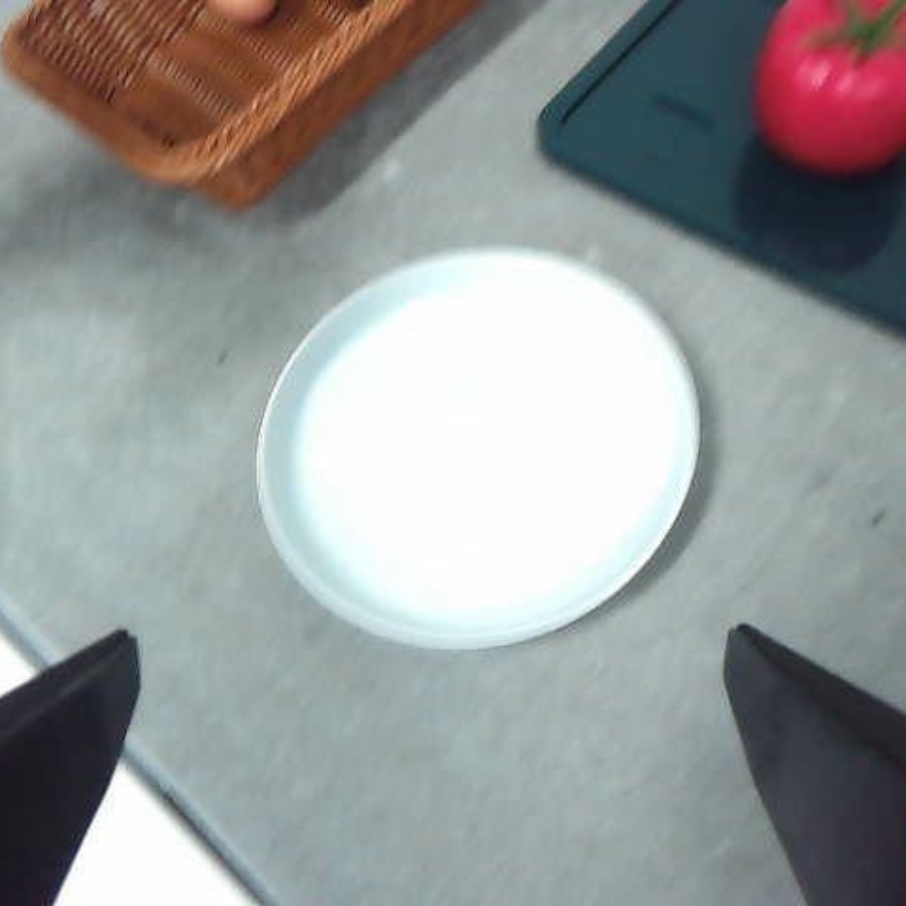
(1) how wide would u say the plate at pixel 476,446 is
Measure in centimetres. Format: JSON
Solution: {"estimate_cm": 18.8}
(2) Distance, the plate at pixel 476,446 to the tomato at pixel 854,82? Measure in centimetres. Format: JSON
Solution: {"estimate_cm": 21.1}
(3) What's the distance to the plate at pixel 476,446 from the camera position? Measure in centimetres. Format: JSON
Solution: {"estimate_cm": 37.1}
